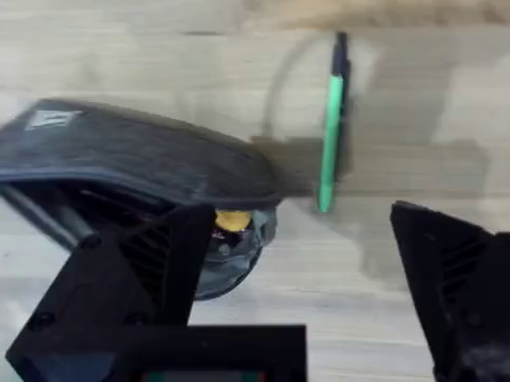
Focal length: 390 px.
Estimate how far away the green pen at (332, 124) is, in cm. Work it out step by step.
Actual span: about 14.3 cm
Edges: (323, 211), (343, 33)
Span in the image = sqrt((343 - 323)^2 + (211 - 33)^2) = 179 px
Depth = focal length * actual span / span in the image = 390 * 14.3 / 179 = 31.2 cm
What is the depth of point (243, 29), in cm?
30.8
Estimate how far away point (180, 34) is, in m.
0.315
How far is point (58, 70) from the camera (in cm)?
33.4
